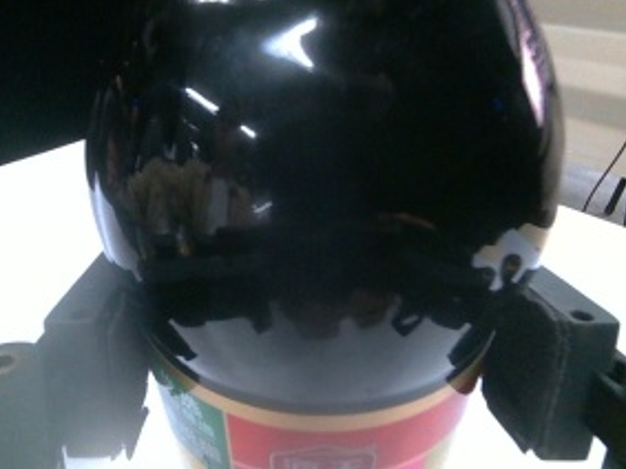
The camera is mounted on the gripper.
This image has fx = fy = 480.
How far into the scene is the surface at (7, 60), counting from the camera, in mm? Just the number. Answer: 577
Check whether the distance from the camera to the surface at (149, 268) exceeds 120 millimeters. (Y/N) Answer: N
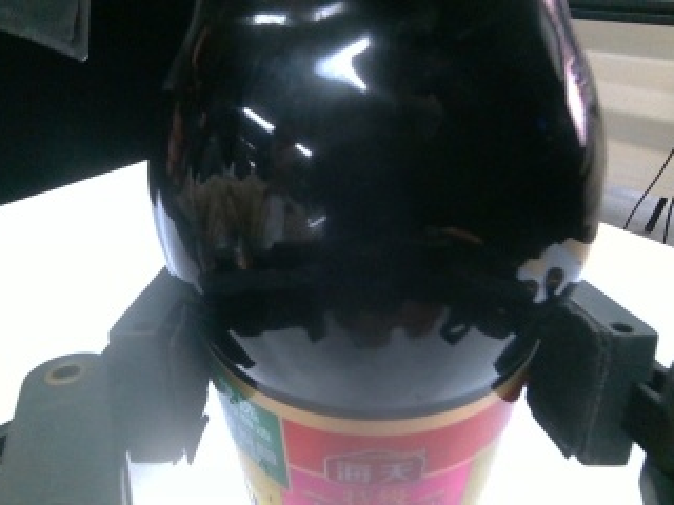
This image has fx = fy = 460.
How far into the scene is the surface at (403, 421), counting from the camera, in mm? Just the number. Answer: 65
Check whether the distance from the camera to the surface at (635, 49) exceeds 3000 millimeters. (Y/N) Answer: N
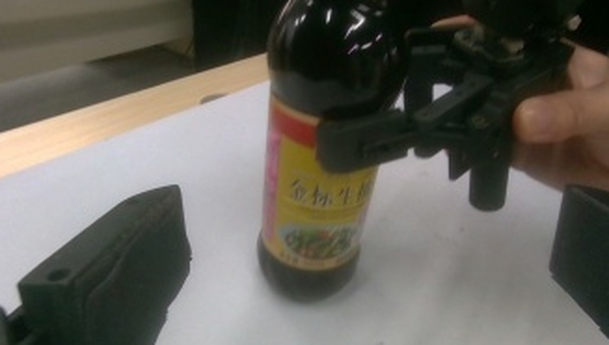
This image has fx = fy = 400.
How far into the scene is the surface at (365, 153), counting from the camera, in mm? Just the number. Answer: 169
Check whether the distance from the camera to the surface at (511, 265) exceeds 130 millimeters. (Y/N) Answer: Y
